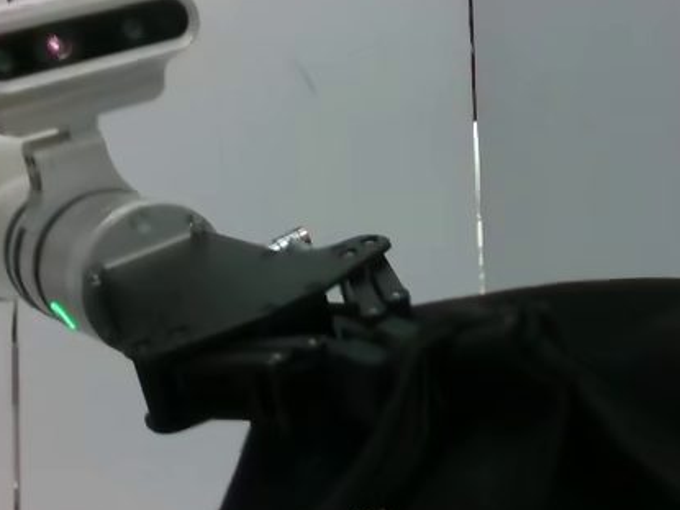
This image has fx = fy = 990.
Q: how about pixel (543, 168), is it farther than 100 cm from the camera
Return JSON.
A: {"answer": false}
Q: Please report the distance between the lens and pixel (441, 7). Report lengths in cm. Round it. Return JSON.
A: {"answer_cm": 90}
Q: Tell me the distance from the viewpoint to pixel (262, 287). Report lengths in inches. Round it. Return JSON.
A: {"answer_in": 11}
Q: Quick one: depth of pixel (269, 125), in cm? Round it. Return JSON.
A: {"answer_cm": 84}
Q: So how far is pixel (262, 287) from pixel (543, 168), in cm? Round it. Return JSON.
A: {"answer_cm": 59}
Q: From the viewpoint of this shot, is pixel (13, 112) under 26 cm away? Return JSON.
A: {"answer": false}
